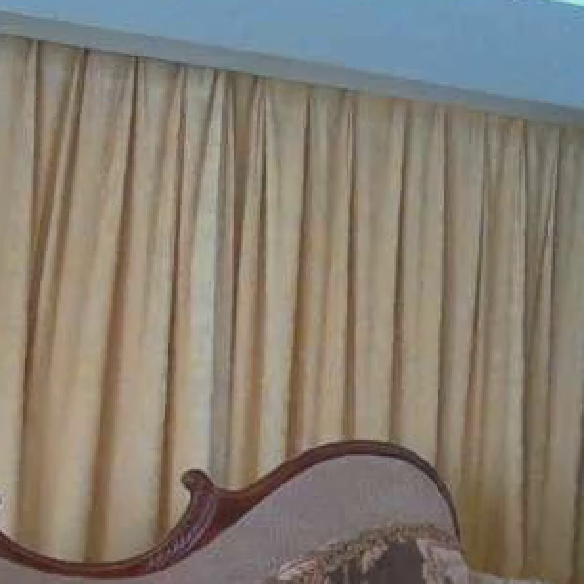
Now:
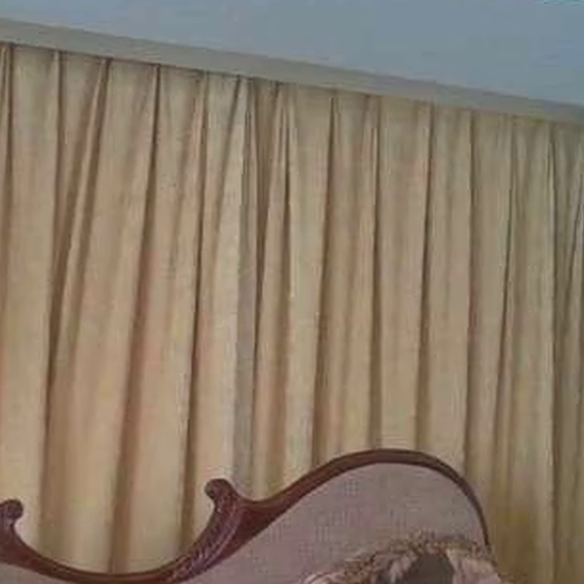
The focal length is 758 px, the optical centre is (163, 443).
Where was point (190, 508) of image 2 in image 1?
[166, 498]
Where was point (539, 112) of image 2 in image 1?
[511, 109]
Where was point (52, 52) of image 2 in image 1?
[30, 42]
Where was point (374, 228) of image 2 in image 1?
[349, 222]
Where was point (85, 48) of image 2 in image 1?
[64, 39]
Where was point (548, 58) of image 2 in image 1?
[519, 56]
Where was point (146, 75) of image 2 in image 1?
[124, 66]
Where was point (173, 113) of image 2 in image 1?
[150, 105]
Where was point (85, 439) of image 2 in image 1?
[62, 430]
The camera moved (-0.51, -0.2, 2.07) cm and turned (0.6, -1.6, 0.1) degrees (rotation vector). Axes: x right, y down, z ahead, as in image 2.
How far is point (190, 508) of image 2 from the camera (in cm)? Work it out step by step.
Match in image 1: (166, 498)
Lens distortion: small
With the camera's turn undone = (166, 498) rotated by (-0.6, 1.6, -0.1) degrees = (187, 506)
Parallax in x = 187 - 190 = -3 px, too small to triangulate
Depth by eye ~ 256.2 cm
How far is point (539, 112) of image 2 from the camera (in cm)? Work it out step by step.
Match in image 1: (511, 109)
Lens distortion: small
With the camera's turn undone = (511, 109) rotated by (-0.6, 1.6, -0.1) degrees = (535, 113)
Parallax in x = 535 - 539 = -4 px, too small to triangulate
Depth by eye ~ 281.5 cm
